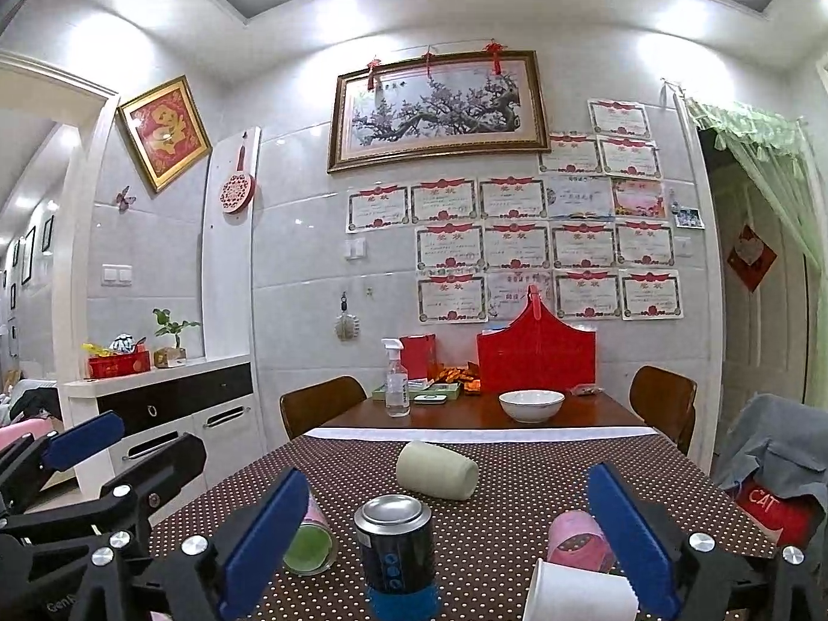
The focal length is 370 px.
From the camera's view, which side of the pink cup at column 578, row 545 should you push, right or left, to slide it away from the cream cylinder at column 427, row 469? Answer: left
Imagine walking toward the camera from a point far beyond both objects along its line of sight. Which would you reach first, the pink cup or the cream cylinder at column 427, row 469? Answer: the cream cylinder
After a horizontal flip of the image, would the cream cylinder at column 427, row 469 sit on the right side of the pink cup? Answer: yes
If a grayscale depth render shows close things white and distant things black, which would be blacker, the pink cup or the cream cylinder at column 427, row 469? Answer: the cream cylinder
